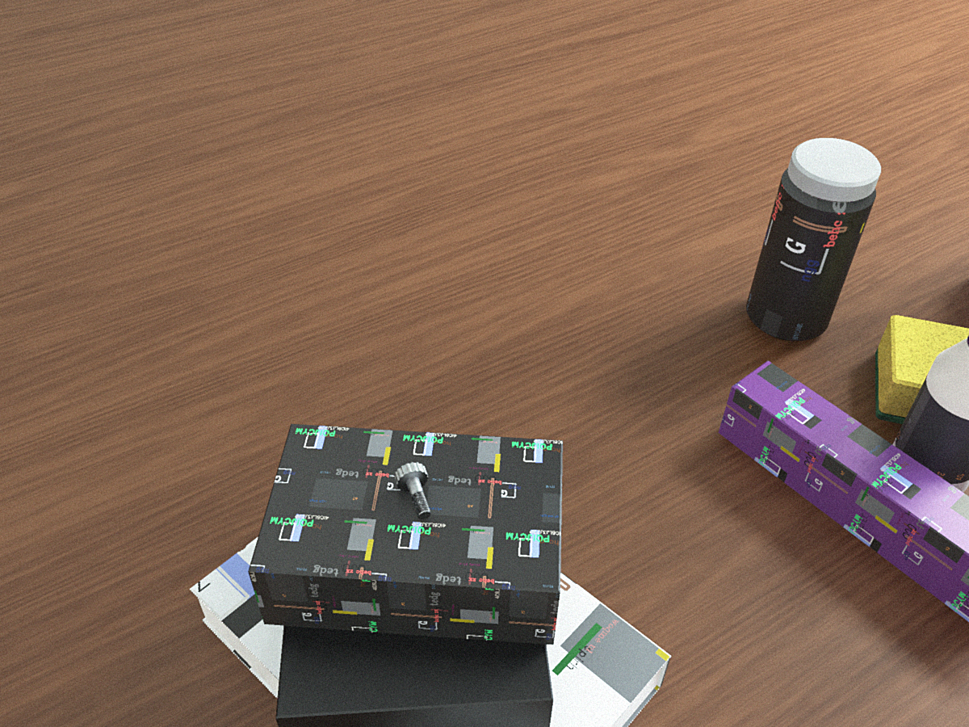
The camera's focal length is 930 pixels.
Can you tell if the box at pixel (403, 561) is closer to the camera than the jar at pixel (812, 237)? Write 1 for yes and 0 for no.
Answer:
1
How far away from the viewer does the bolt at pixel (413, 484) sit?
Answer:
410 mm
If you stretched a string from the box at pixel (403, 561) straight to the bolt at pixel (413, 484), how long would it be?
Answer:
35 mm
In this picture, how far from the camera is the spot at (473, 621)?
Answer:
407 mm
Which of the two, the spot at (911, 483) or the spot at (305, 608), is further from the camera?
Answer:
The spot at (911, 483)
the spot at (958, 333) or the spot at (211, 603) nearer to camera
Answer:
The spot at (211, 603)
